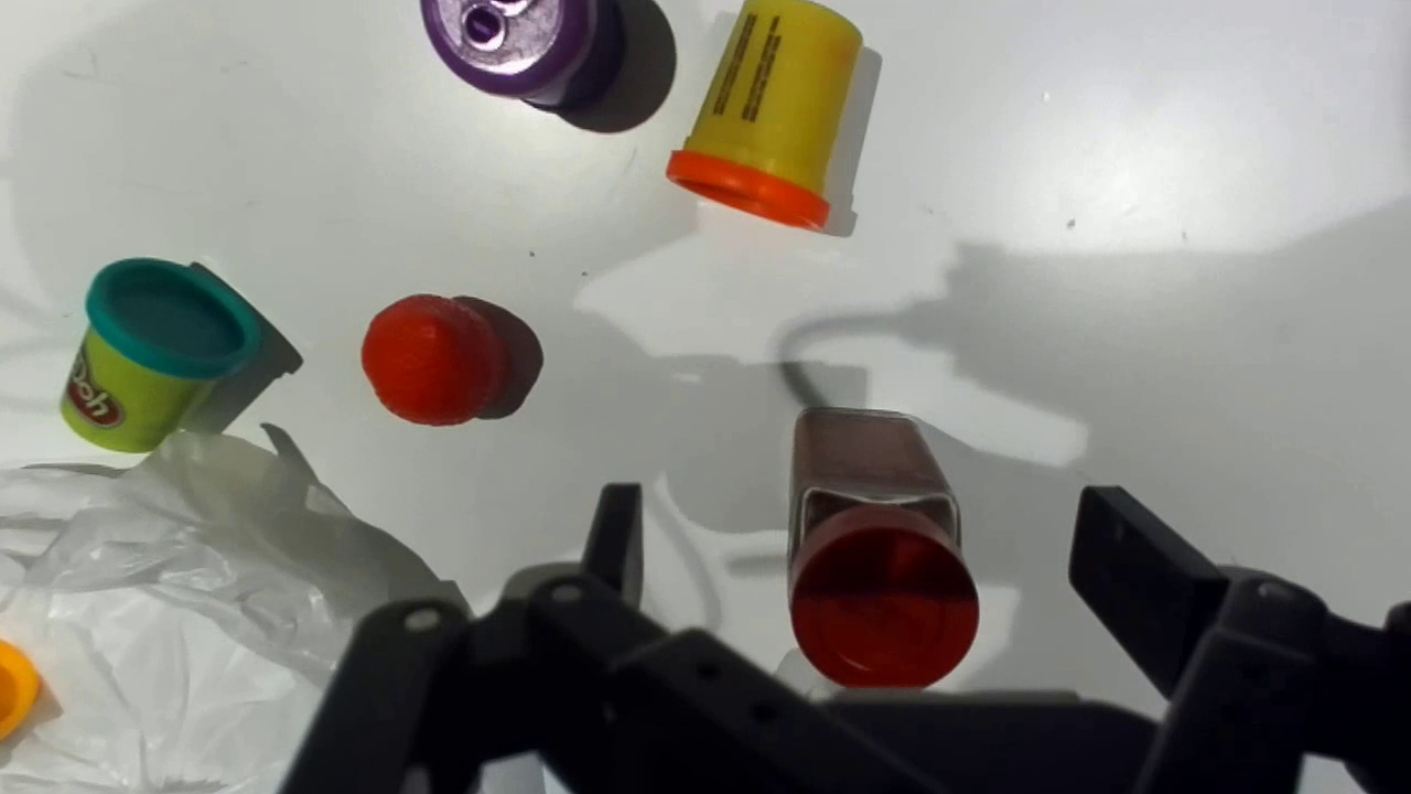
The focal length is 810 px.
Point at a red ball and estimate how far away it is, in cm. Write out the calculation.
Pixel: (433, 349)
Edges: (362, 345), (504, 376)
Apparent size = √((504 − 362)² + (376 − 345)²) = 145 px
Real size ≈ 4.6 cm
Depth = focal length × real size ÷ apparent size = 810 × 4.6 ÷ 145 = 25.7 cm
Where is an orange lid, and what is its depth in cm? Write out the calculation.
Pixel: (732, 183)
Edges: (668, 162), (827, 215)
Apparent size = √((827 − 668)² + (215 − 162)²) = 168 px
Real size ≈ 4.9 cm
Depth = focal length × real size ÷ apparent size = 810 × 4.9 ÷ 168 = 23.6 cm
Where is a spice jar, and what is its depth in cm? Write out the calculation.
Pixel: (884, 602)
Edges: (789, 547), (959, 547)
Apparent size = 959 − 789 = 170 px
Real size ≈ 4.2 cm
Depth = focal length × real size ÷ apparent size = 810 × 4.2 ÷ 170 = 20.0 cm
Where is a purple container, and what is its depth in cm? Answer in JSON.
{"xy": [531, 51], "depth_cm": 21.1}
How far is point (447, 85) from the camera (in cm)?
27.3
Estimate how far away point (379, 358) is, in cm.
25.6
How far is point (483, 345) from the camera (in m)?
0.27
